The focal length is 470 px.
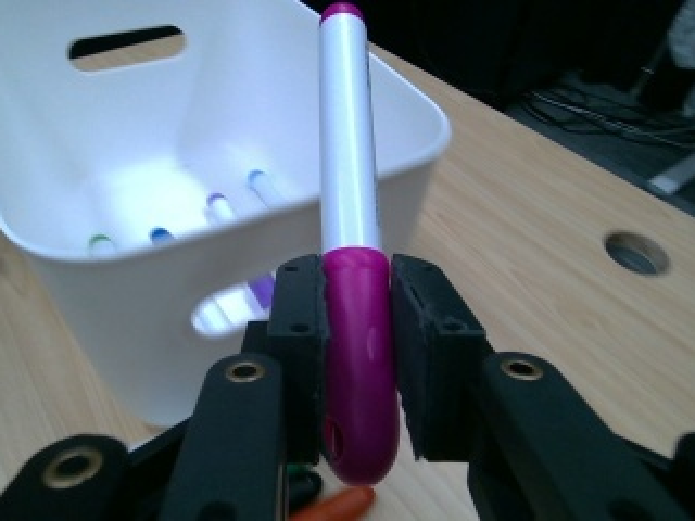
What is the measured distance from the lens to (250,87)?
371 millimetres

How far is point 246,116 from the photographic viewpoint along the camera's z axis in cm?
38.9

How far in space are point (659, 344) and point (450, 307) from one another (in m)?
0.32

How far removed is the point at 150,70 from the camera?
1.138 feet

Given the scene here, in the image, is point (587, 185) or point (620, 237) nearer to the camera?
point (620, 237)

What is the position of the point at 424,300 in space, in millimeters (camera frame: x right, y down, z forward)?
(12, 7, 78)

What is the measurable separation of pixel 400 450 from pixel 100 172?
306 mm

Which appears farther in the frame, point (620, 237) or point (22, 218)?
point (620, 237)

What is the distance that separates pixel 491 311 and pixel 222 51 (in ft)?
0.92

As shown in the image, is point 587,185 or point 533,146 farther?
point 533,146

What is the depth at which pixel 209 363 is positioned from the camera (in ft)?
0.69

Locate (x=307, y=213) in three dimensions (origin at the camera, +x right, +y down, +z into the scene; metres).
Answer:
(-0.015, -0.017, 0.168)

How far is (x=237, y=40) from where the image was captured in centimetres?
35.3

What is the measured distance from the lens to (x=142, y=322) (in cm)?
16.6

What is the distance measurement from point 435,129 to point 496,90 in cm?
162.7

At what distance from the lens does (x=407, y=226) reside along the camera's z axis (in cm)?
22.4

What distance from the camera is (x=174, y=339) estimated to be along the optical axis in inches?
7.21

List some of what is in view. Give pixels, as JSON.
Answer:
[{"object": "slot handle", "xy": [127, 44]}]
